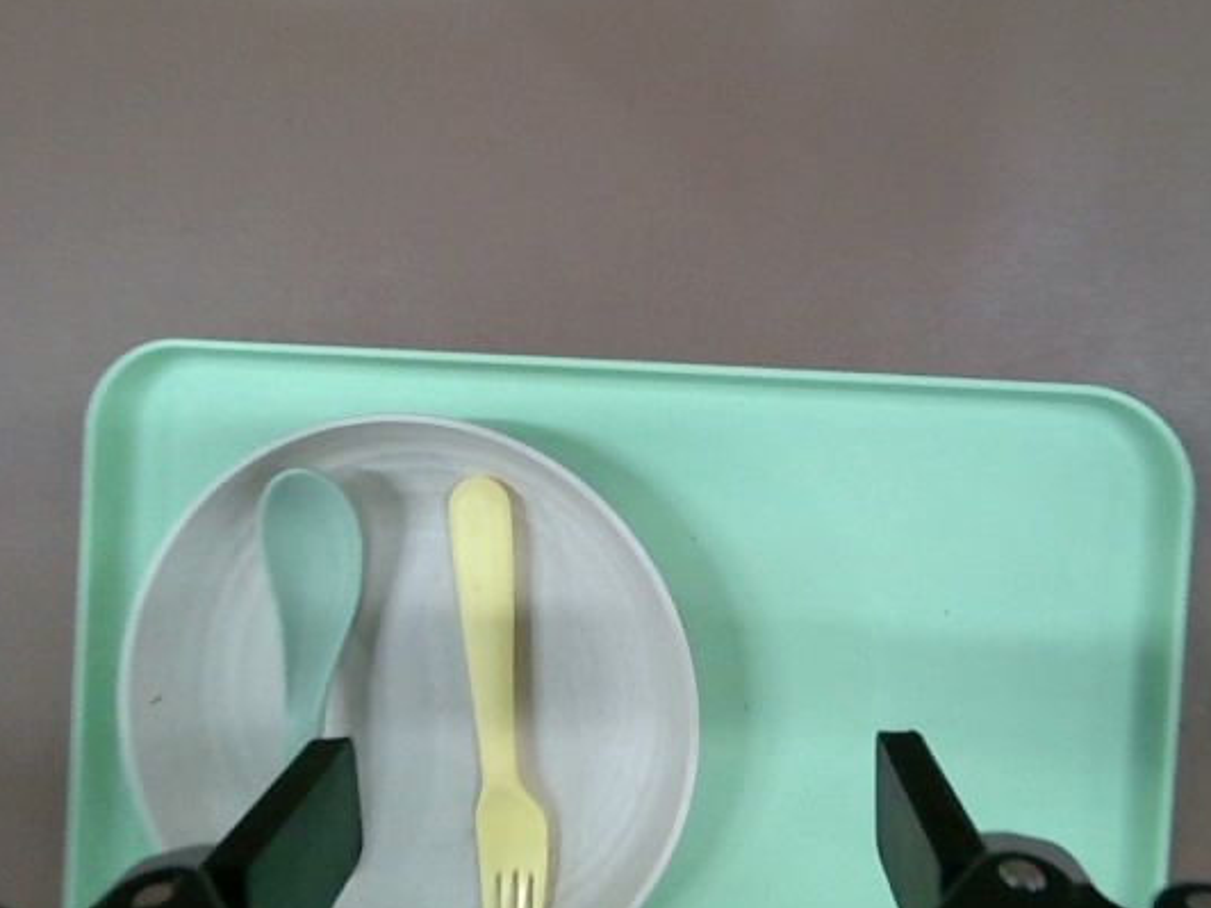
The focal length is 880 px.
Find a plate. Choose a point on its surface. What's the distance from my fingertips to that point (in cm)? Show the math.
Where the fingertips would meet: at (619, 752), depth ≈ 16.4 cm
Plate: at (608, 688), depth ≈ 30.2 cm
Ahead = object depth - fingertip depth = 30.2 - 16.4 = 13.8 cm
Right of the fingertips ≈ -1.3 cm
Down from the fingertips ≈ 2.8 cm
Straight-line distance = sqrt(ahead^2 + right^2 + down^2) = sqrt(13.8^2 + (-1.3)^2 + 2.8^2) = 14.1 cm
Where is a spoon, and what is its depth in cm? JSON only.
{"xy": [310, 531], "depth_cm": 29.5}
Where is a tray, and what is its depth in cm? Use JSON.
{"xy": [948, 558], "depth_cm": 29.1}
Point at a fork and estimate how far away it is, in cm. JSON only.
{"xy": [513, 831], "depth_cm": 29.9}
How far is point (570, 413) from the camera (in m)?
0.31
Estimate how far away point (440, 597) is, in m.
0.31
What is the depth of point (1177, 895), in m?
0.10
